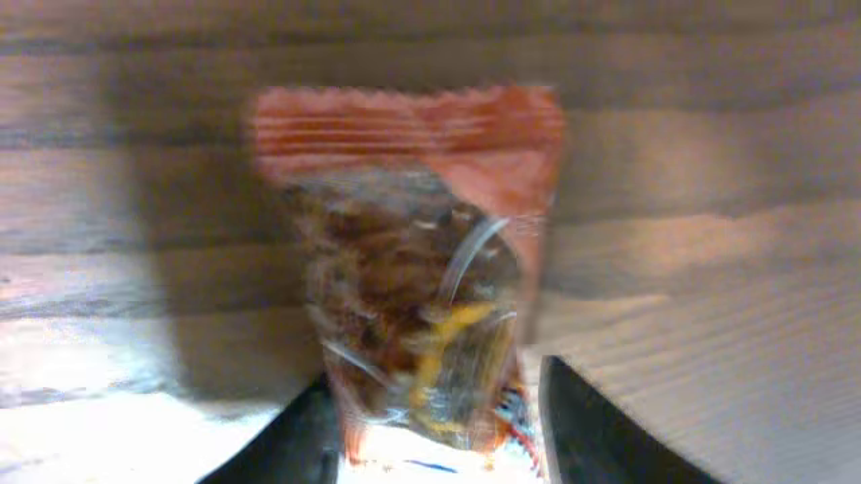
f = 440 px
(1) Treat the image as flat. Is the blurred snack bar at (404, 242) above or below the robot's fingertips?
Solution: Above
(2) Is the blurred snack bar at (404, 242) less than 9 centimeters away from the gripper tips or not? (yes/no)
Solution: Yes
